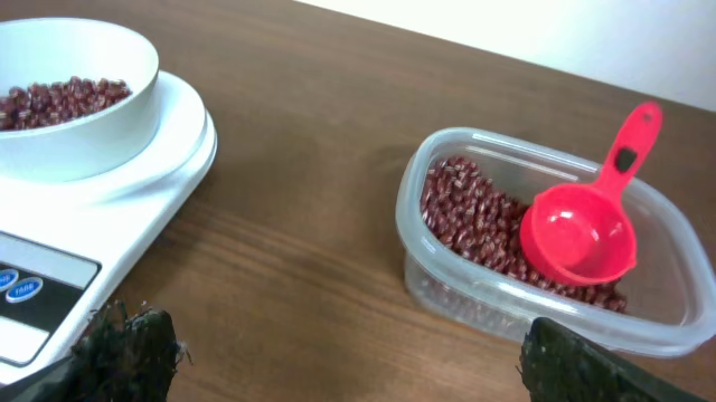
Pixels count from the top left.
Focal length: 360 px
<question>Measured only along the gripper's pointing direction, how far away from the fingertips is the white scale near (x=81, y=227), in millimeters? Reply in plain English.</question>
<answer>Along the tool axis, the white scale near (x=81, y=227) sits beyond the tool tip by 111 millimeters.</answer>
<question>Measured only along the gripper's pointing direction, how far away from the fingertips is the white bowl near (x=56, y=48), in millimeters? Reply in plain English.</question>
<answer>Along the tool axis, the white bowl near (x=56, y=48) sits beyond the tool tip by 189 millimeters.</answer>
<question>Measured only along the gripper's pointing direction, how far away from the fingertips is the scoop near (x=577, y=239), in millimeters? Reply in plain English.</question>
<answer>Along the tool axis, the scoop near (x=577, y=239) sits beyond the tool tip by 119 millimeters.</answer>
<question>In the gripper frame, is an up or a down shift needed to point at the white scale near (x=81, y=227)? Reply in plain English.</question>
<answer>For pointing at the white scale near (x=81, y=227), the required vertical shift in the gripper's own frame is down.</answer>
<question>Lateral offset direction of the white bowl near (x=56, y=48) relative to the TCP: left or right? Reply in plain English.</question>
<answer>Measured against the claw, the white bowl near (x=56, y=48) lies left.</answer>
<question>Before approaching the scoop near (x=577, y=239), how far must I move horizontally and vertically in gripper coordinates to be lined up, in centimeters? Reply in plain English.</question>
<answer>To line the gripper up with the scoop near (x=577, y=239) in its own frame, it should move 13.5 centimeters to the right and 4.2 centimeters down.</answer>
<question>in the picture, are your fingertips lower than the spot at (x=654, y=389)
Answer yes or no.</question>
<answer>No.</answer>
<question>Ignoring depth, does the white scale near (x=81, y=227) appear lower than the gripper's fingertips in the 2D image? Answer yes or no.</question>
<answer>No.</answer>
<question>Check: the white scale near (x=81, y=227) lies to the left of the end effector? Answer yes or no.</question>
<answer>Yes.</answer>
